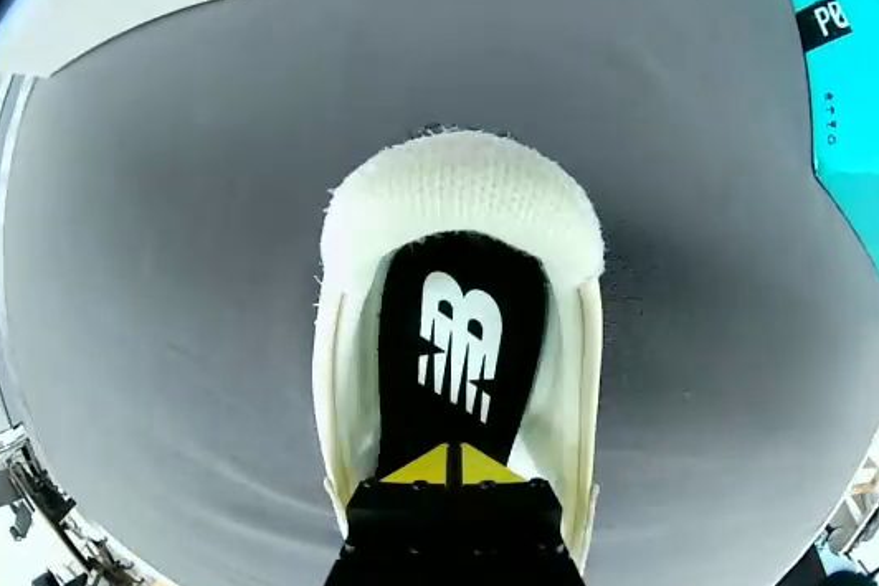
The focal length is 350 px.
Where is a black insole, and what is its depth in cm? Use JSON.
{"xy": [461, 309], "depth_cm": 12.0}
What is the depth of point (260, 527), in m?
0.207
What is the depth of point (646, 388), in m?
0.176
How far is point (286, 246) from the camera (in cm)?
15.2
